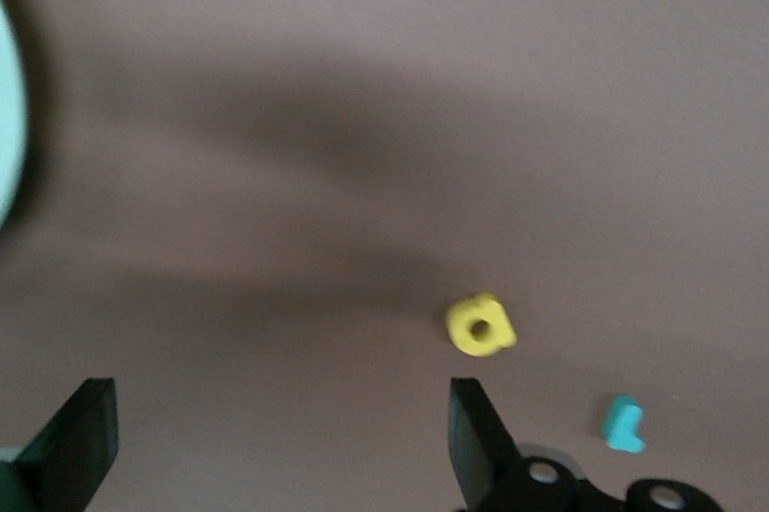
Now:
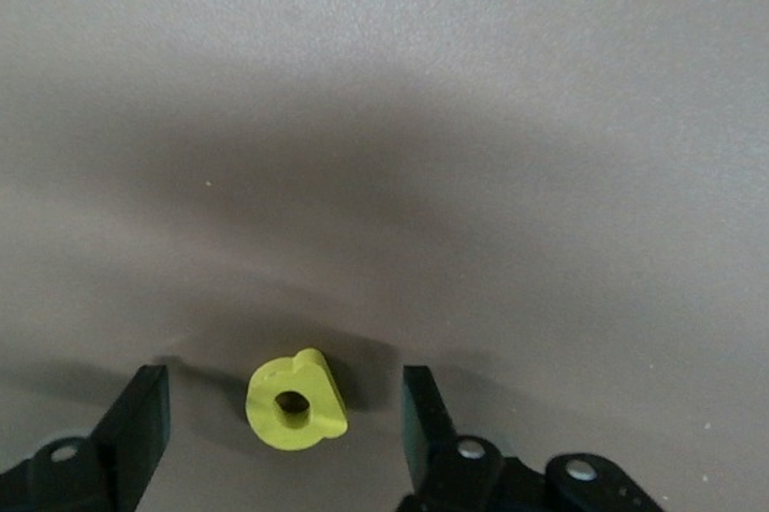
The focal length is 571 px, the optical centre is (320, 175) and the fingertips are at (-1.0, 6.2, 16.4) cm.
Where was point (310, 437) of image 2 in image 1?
[492, 348]
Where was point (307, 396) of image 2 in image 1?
[490, 322]
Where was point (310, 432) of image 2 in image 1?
[492, 345]
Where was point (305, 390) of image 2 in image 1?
[489, 319]
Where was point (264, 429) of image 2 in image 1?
[463, 343]
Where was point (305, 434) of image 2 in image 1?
[489, 346]
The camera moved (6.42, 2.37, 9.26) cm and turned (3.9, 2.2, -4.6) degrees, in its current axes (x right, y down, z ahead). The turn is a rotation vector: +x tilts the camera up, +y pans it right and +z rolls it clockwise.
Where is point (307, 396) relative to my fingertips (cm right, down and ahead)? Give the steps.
In image 1: (490, 322)
Lens distortion: small
With the camera's turn undone = (490, 322) rotated by (-3.9, -2.2, 4.6) degrees = (456, 375)
Disparity in x = 456 - 307 = 149 px
Pixels from centre = 456 - 320 = 136 px
Depth = (focal length · move right - pixels from centre · move ahead) / disparity = (571 · 6.42 - 136 · 9.26) / 149 = (3665.82 - 1259.36) / 149 = 2406.46 / 149 = 16.2 cm
Right of the camera = (x - centre x) · depth / focal length = (307 - 320) · 16.2 / 571 = -0.4 cm
Down from the camera = (y - centre y) · depth / focal length = (396 - 175) · 16.2 / 571 = 6.3 cm
From the fingertips = (right, down, depth) - fingertips = (-0.4, 6.3, 16.2) - (-1.0, 6.2, 16.4) = (0.6, 0.1, -0.2) cm
If I closed now, would that point be between the fingertips? yes
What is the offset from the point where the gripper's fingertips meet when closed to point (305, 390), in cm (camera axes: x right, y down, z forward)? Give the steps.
In image 1: (489, 319)
Lens distortion: small
With the camera's turn undone = (489, 319) rotated by (-3.9, -2.2, 4.6) degrees = (455, 372)
Disparity in x = 455 - 305 = 150 px
Pixels from centre = 455 - 320 = 135 px
Depth = (focal length · move right - pixels from centre · move ahead) / disparity = (571 · 6.42 - 135 · 9.26) / 150 = (3665.82 - 1250.1) / 150 = 2415.72 / 150 = 16.1 cm
Right of the camera = (x - centre x) · depth / focal length = (305 - 320) · 16.1 / 571 = -0.4 cm
Down from the camera = (y - centre y) · depth / focal length = (390 - 175) · 16.1 / 571 = 6.1 cm
From the fingertips = (right, down, depth) - fingertips = (-0.4, 6.1, 16.1) - (-1.0, 6.2, 16.4) = (0.6, -0.1, -0.3) cm
If I closed now, would that point be between the fingertips? yes
